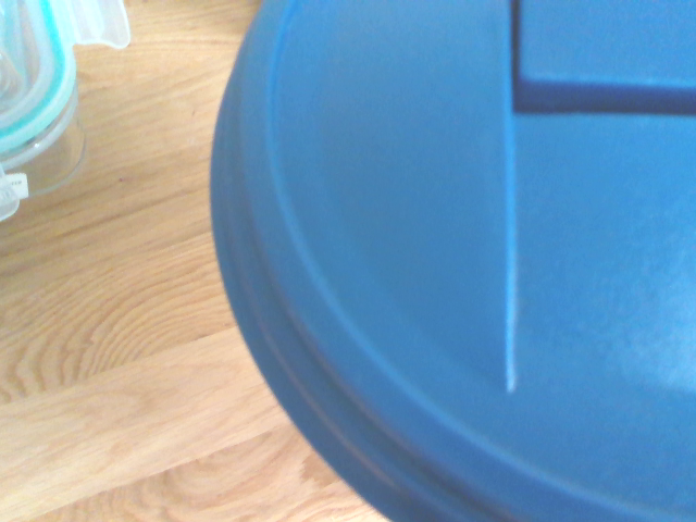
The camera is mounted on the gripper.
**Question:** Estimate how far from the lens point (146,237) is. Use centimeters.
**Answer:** Around 35.3 cm.

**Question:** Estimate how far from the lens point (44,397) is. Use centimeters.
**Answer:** Around 32.3 cm.

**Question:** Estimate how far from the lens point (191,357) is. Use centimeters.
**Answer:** Around 33.3 cm.

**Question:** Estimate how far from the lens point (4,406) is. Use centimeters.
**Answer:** Around 31.9 cm.

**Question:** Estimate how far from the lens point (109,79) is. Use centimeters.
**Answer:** Around 38.5 cm.

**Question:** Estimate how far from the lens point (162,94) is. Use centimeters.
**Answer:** Around 38.3 cm.

